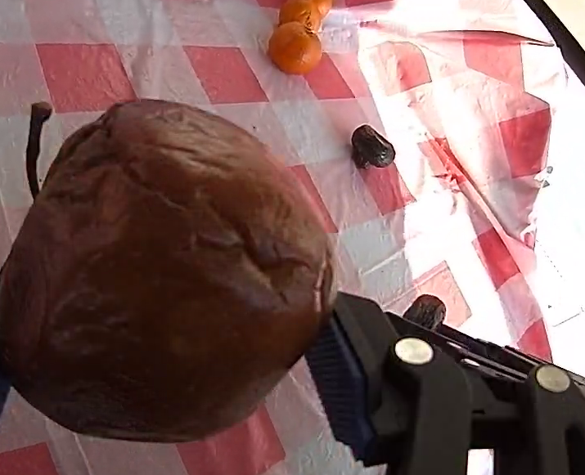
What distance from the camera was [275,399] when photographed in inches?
10.50

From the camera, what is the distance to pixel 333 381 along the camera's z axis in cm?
9.6

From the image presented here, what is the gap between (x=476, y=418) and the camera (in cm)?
7.9

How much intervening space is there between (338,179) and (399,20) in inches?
7.54

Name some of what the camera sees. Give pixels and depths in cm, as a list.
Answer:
- brown wrinkled fruit [168,271]: 7.0 cm

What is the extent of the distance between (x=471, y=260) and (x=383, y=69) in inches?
8.22

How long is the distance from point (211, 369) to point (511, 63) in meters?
0.433

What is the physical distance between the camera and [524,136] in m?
0.437

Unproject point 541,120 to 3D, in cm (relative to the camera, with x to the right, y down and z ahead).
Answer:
(23.8, -9.3, 42.4)

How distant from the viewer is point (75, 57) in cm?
27.7

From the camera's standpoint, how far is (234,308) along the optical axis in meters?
0.074

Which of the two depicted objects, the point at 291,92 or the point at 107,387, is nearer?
the point at 107,387

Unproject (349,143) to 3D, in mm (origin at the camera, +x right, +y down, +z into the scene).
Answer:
(48, -76, 412)

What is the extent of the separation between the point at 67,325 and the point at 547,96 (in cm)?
45.2

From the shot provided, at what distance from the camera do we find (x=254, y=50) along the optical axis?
392 mm

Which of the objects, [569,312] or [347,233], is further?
[569,312]

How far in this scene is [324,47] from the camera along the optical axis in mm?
466
